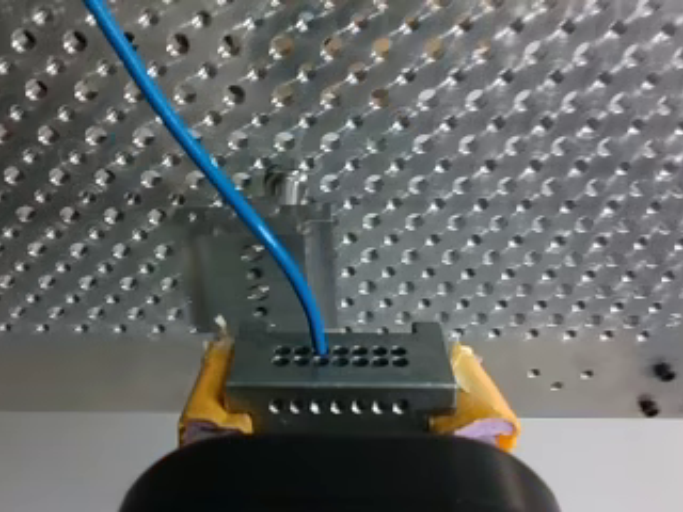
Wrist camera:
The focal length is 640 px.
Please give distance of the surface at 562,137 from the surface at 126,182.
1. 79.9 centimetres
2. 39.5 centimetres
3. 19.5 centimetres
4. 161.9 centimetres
3
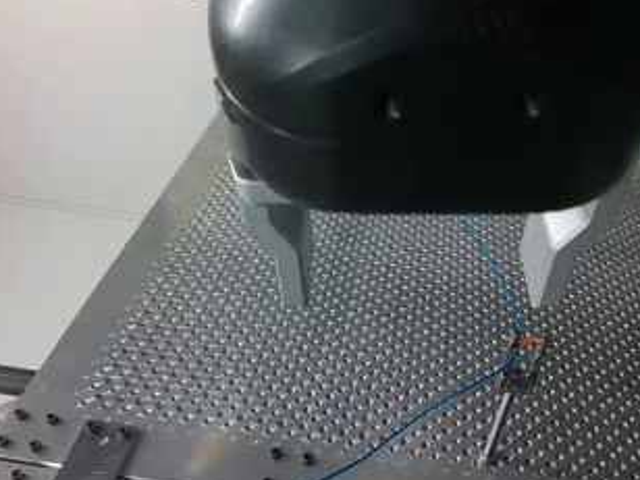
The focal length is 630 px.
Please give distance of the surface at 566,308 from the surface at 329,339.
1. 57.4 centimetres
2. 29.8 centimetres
2
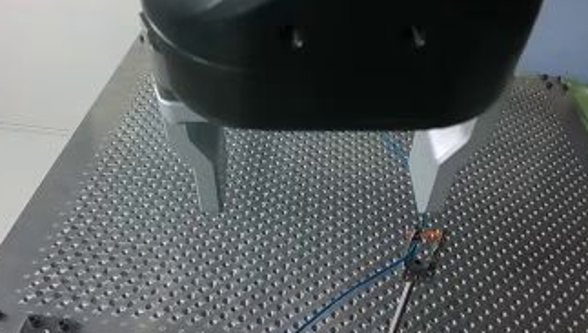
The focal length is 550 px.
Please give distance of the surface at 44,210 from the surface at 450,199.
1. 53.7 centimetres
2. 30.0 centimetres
1
